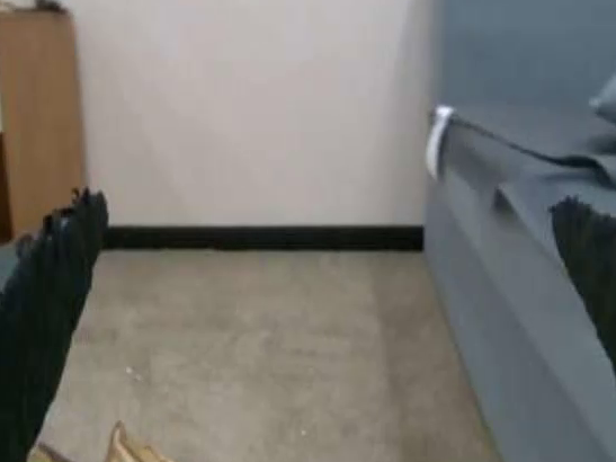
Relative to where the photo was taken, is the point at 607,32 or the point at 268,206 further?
the point at 268,206

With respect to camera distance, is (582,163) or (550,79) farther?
(550,79)

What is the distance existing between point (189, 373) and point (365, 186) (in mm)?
591

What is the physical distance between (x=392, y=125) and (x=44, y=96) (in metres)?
0.759

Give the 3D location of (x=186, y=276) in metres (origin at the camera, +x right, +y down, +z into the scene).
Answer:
(-0.268, 0.075, 1.202)

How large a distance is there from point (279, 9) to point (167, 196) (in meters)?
0.430

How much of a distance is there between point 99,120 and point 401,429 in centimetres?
92.4

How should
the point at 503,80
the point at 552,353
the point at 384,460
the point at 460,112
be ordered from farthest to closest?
1. the point at 503,80
2. the point at 460,112
3. the point at 384,460
4. the point at 552,353

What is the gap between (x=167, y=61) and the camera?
50.05 inches

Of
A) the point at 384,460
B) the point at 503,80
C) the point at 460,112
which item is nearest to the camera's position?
the point at 384,460

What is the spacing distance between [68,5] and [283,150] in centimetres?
56.8

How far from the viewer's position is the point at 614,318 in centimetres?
10.8

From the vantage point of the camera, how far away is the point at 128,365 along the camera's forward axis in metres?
0.895

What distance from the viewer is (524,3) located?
108.1 cm

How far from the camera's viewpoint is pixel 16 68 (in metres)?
1.011

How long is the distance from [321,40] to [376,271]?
0.411m

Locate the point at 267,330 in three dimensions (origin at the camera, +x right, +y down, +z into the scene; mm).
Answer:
(-74, 136, 1000)

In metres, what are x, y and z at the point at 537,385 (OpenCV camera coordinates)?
(0.220, 0.112, 0.538)

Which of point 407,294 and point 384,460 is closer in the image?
point 384,460

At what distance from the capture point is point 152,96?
128.6 cm

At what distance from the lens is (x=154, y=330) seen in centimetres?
99.8

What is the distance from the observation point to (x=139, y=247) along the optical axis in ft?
4.381

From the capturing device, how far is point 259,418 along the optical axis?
2.573 feet
